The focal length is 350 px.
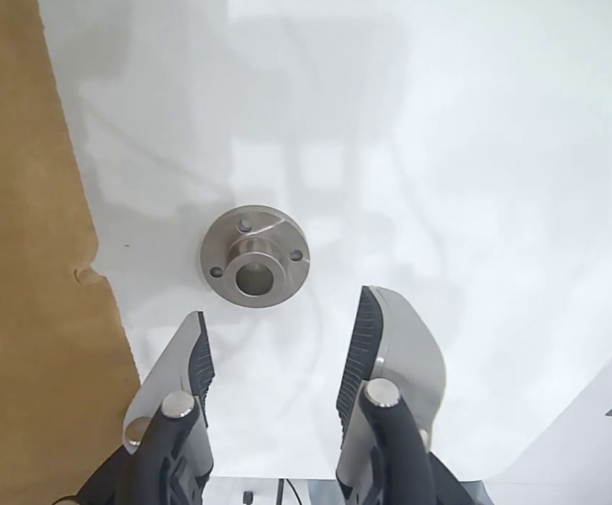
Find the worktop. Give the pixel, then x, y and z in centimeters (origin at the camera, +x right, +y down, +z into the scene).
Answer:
(472, 129), at (7.5, -5.3, 16.7)

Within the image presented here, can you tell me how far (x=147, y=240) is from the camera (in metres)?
0.18

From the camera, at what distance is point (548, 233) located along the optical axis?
0.20m

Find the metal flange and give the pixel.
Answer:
(254, 265)

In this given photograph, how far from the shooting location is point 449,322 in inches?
8.67

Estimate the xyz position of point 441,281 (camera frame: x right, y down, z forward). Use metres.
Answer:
(0.078, 0.019, 0.205)

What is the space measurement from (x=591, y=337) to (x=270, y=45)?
26.3 centimetres

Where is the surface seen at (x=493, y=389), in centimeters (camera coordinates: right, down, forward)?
(13.8, 10.2, 25.5)

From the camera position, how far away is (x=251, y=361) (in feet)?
0.73

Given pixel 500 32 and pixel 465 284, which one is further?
pixel 465 284

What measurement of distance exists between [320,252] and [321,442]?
171 mm

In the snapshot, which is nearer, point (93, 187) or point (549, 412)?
point (93, 187)

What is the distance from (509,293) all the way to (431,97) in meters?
0.12

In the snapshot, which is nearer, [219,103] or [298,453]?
[219,103]

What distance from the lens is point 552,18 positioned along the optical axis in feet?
0.49

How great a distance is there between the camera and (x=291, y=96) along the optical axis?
0.503ft

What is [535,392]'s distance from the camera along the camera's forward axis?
261 mm

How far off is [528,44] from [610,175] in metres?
0.08

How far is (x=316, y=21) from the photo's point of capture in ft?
0.47
